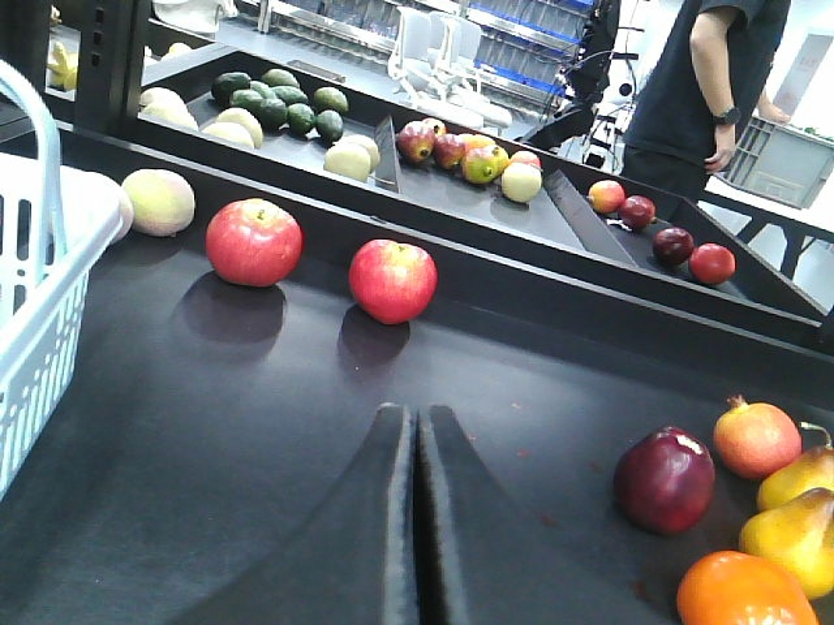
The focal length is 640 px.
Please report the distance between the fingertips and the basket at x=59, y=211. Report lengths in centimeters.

30.0

